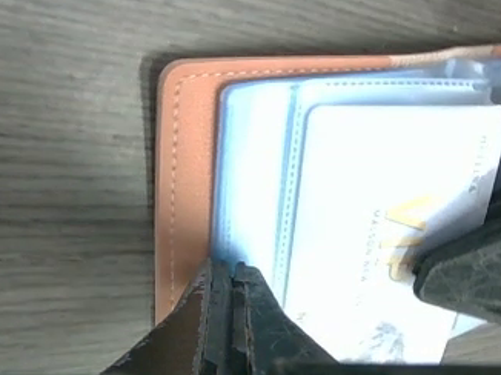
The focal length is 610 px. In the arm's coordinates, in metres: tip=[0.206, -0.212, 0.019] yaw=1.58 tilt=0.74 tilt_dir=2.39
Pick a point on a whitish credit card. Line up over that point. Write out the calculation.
Whitish credit card: pixel (397, 180)
Going straight down, the gripper lands at: (213, 265)
Error right in the image ≈ 0.040 m
Error up in the image ≈ 0.023 m
Image right, in the arm's axes = (cos(yaw), sin(yaw)) = (cos(1.58), sin(1.58)) = (-0.009, 1.000)
Image up, in the arm's axes = (-sin(yaw), cos(yaw)) = (-1.000, -0.009)
Move = error right * image right + error up * image up = 0.040 * (-0.009, 1.000) + 0.023 * (-1.000, -0.009) = (-0.023, 0.040) m
Goal = tip + move = (0.206, -0.212) + (-0.023, 0.040) = (0.183, -0.172) m
Distance to move = sqrt((-0.023)^2 + 0.040^2) = 0.046 m
Lined up before moving (within 0.02 m)? 0.046 >= 0.02, so no
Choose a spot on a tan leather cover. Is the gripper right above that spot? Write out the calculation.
Tan leather cover: pixel (191, 83)
Going straight down, the gripper lands at: (213, 265)
Error right in the image ≈ -0.008 m
Error up in the image ≈ 0.048 m
Image right, in the arm's axes = (cos(yaw), sin(yaw)) = (cos(1.58), sin(1.58)) = (-0.009, 1.000)
Image up, in the arm's axes = (-sin(yaw), cos(yaw)) = (-1.000, -0.009)
Move = error right * image right + error up * image up = -0.008 * (-0.009, 1.000) + 0.048 * (-1.000, -0.009) = (-0.048, -0.008) m
Goal = tip + move = (0.206, -0.212) + (-0.048, -0.008) = (0.158, -0.220) m
Distance to move = sqrt((-0.048)^2 + (-0.008)^2) = 0.049 m
Lined up (within 0.02 m)? 0.049 >= 0.02, so no
